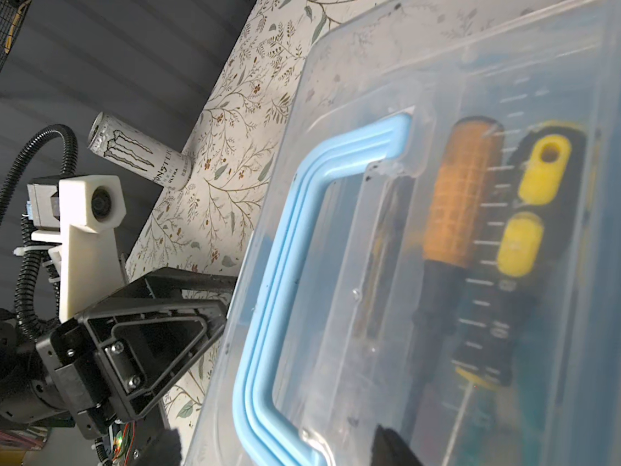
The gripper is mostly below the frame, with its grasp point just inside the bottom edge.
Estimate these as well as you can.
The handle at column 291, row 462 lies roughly 5 cm from the fingertips.
